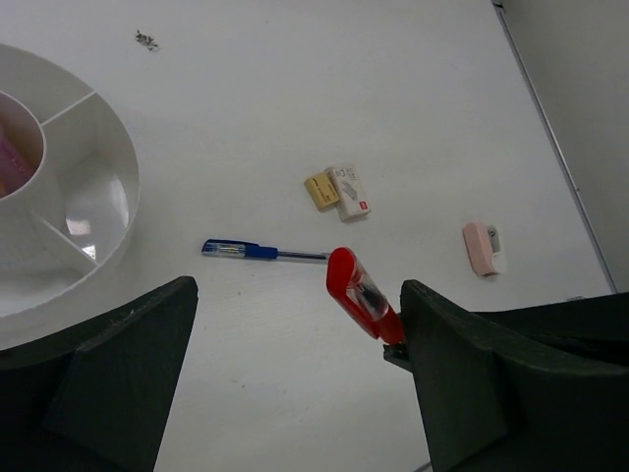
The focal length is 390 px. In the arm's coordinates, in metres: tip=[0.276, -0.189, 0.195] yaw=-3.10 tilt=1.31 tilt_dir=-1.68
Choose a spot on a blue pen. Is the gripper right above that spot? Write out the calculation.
Blue pen: pixel (223, 248)
Going straight down, the gripper lands at: (296, 285)
Error right in the image ≈ 0.014 m, ignoring height (the point only appears left of the landing spot because of the viewpoint)
Error up in the image ≈ 0.074 m
Image right, in the arm's axes = (cos(yaw), sin(yaw)) = (cos(-3.10), sin(-3.10)) = (-0.999, -0.042)
Image up, in the arm's axes = (-sin(yaw), cos(yaw)) = (0.042, -0.999)
Move = error right × image right + error up × image up = 0.014 × (-0.999, -0.042) + 0.074 × (0.042, -0.999) = (-0.011, -0.075) m
New position = tip + move = (0.276, -0.189) + (-0.011, -0.075) = (0.265, -0.264) m
Distance to move = √((-0.011)² + (-0.075)²) = 0.076 m
Lined up (within 0.02 m)? 0.076 ≥ 0.02, so no
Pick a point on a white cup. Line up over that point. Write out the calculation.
White cup: pixel (33, 210)
Going straight down, the gripper lands at: (296, 285)
Error right in the image ≈ -0.104 m
Error up in the image ≈ 0.042 m
Image right, in the arm's axes = (cos(yaw), sin(yaw)) = (cos(-3.10), sin(-3.10)) = (-0.999, -0.042)
Image up, in the arm's axes = (-sin(yaw), cos(yaw)) = (0.042, -0.999)
Move = error right × image right + error up × image up = -0.104 × (-0.999, -0.042) + 0.042 × (0.042, -0.999) = (0.106, -0.038) m
New position = tip + move = (0.276, -0.189) + (0.106, -0.038) = (0.382, -0.227) m
Distance to move = √(0.106² + (-0.038)²) = 0.113 m
Lined up before moving (within 0.02 m)? 0.113 ≥ 0.02, so no
